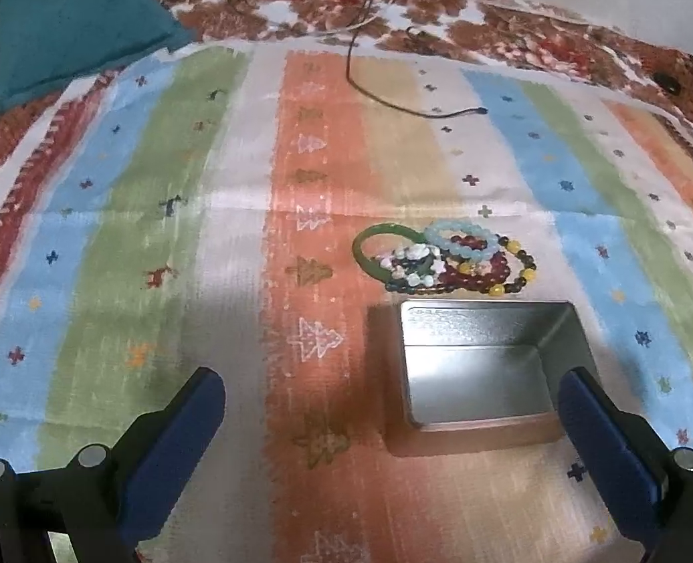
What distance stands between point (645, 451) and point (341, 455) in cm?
22.2

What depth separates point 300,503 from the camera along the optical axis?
0.235m

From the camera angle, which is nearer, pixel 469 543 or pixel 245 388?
pixel 469 543

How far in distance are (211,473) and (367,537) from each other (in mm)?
108

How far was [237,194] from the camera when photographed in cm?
40.1

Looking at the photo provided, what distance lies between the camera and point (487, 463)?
26.3cm

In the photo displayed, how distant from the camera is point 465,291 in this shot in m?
0.363

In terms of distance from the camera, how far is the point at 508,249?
395 millimetres

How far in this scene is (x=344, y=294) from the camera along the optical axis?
344 mm

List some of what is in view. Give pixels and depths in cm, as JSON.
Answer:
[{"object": "metal tin", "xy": [483, 366], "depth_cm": 30.9}, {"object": "striped cloth", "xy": [129, 232], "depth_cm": 36.2}]

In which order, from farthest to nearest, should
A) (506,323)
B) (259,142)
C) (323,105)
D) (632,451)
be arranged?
(323,105)
(259,142)
(506,323)
(632,451)

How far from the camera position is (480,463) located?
10.36 inches

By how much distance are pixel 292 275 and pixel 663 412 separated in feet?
1.198

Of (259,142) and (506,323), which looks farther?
(259,142)

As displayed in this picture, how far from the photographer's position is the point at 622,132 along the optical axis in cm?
61.2

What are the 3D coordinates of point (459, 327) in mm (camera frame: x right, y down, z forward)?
(84, 35, 296)

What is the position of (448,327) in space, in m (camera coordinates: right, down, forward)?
(0.074, 0.034, 0.294)

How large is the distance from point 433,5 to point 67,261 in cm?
88.8
